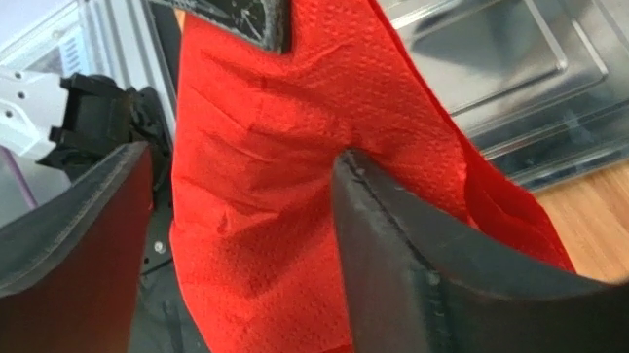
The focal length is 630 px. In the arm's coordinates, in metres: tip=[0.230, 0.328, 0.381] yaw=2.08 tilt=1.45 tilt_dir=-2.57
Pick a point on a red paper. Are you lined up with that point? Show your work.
Red paper: pixel (277, 109)
Spot straight below the gripper: (238, 161)
Error right in the image ≈ 0.015 m
Error up in the image ≈ 0.005 m
Image right, in the arm's axes = (cos(yaw), sin(yaw)) = (cos(2.08), sin(2.08)) = (-0.487, 0.873)
Image up, in the arm's axes = (-sin(yaw), cos(yaw)) = (-0.873, -0.487)
Move = error right · image right + error up · image up = 0.015 · (-0.487, 0.873) + 0.005 · (-0.873, -0.487) = (-0.012, 0.011) m
Goal = tip + move = (0.230, 0.328) + (-0.012, 0.011) = (0.218, 0.339) m
Length of the move = √((-0.012)² + 0.011²) = 0.016 m
Lined up (within 0.02 m)? 0.016 < 0.02, so yes
